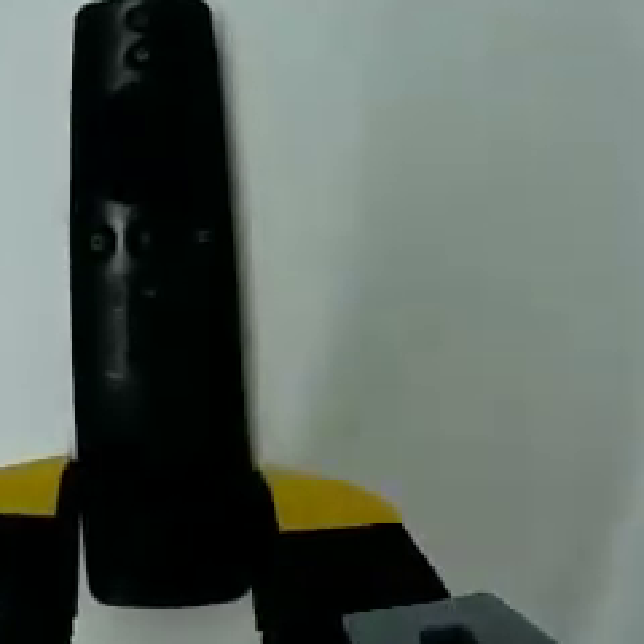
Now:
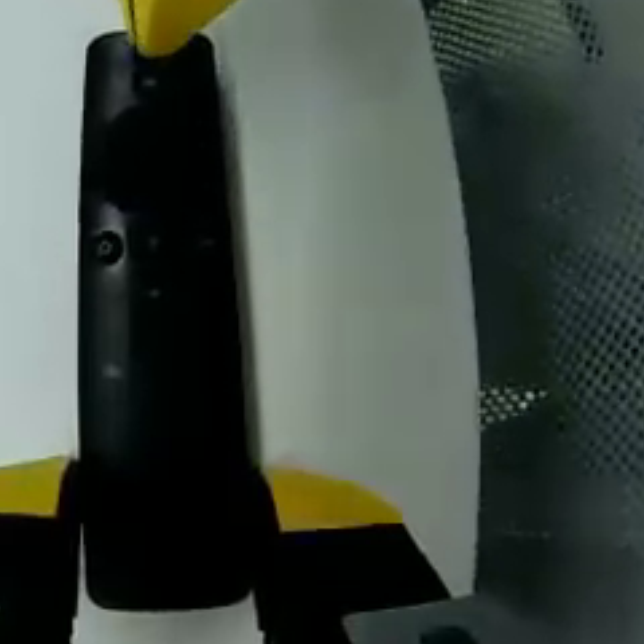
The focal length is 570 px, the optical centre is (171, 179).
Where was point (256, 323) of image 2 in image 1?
[637, 285]
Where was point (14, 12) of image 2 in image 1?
out of view
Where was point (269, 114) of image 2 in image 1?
[635, 113]
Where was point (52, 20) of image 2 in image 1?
out of view
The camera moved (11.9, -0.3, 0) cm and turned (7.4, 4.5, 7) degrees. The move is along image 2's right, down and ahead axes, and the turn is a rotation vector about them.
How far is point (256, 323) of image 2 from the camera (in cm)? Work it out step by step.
Same point in image 1: (637, 285)
Lens distortion: too large to triangulate
Depth by eye ~ 13.9 cm
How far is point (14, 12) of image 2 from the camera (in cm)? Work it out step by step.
Same point in image 1: out of view, so can't triangulate
Depth by eye ~ 18.5 cm
